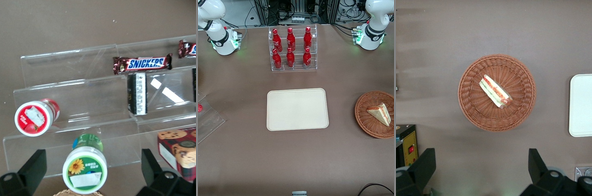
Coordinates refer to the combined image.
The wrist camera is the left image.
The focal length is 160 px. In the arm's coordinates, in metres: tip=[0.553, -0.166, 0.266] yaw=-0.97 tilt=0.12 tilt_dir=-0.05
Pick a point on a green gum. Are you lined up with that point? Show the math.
Green gum: at (85, 169)
Where the gripper would land: (94, 111)
Offset right in the image ≈ -0.012 m
Offset up in the image ≈ -0.037 m
Image right, in the arm's axes = (cos(yaw), sin(yaw)) = (cos(-0.97), sin(-0.97)) = (0.565, -0.825)
Image up, in the arm's axes = (-sin(yaw), cos(yaw)) = (0.825, 0.565)
Move = offset right × image right + offset up × image up = -0.012 × (0.565, -0.825) + (-0.037) × (0.825, 0.565) = (-0.037, -0.011) m
Goal = tip + move = (0.553, -0.166) + (-0.037, -0.011) = (0.516, -0.177) m
Length of the move = √((-0.037)² + (-0.011)²) = 0.039 m
Lined up (within 0.02 m)? 0.039 ≥ 0.02, so no
